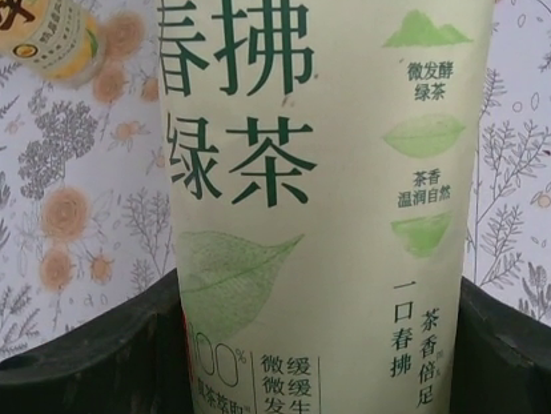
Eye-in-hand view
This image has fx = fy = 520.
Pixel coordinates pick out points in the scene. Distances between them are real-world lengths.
The point at (151, 218) from the point at (357, 362), distance?
Answer: It's about 317mm.
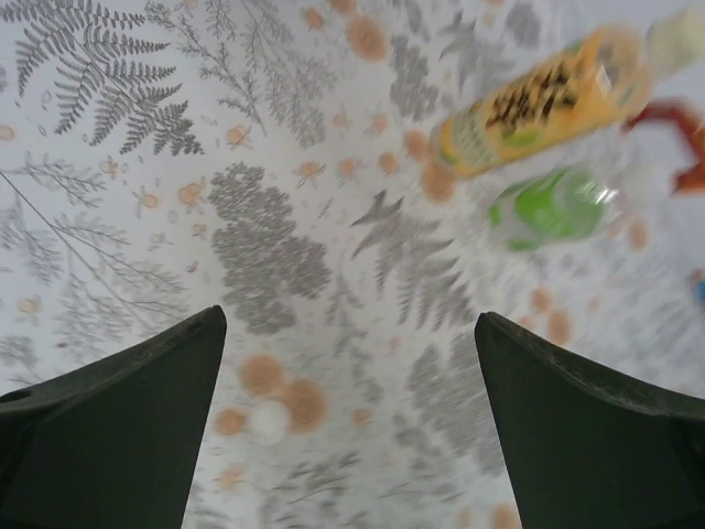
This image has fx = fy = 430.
The point at (407, 463) from the point at (557, 209), distance?
Answer: It's about 247mm.
